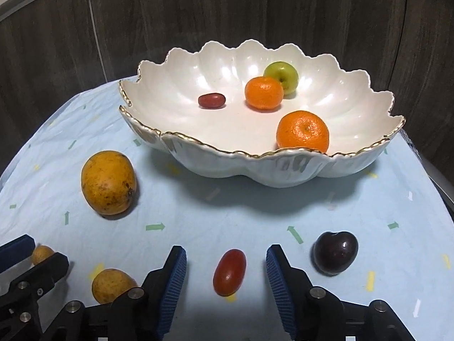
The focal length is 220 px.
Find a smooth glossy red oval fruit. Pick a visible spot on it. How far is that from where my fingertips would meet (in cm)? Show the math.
Where the fingertips would meet: at (227, 252), depth ≈ 12.9 cm
Smooth glossy red oval fruit: at (229, 273), depth ≈ 12.0 cm
Forward = object depth - fingertip depth = 12.0 - 12.9 = -0.9 cm
Right of the fingertips ≈ 0.1 cm
Down from the fingertips ≈ 1.0 cm
Total distance = √(forward² + right² + down²) = √((-0.9)² + 0.1² + 1.0²) = 1.3 cm
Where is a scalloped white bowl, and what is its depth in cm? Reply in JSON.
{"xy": [229, 140], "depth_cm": 20.9}
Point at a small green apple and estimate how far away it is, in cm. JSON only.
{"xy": [281, 70], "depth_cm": 24.3}
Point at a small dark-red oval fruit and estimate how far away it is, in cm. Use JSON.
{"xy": [213, 100], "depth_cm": 24.2}
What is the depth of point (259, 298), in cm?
12.0
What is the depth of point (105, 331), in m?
0.058
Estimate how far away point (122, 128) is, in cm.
24.5
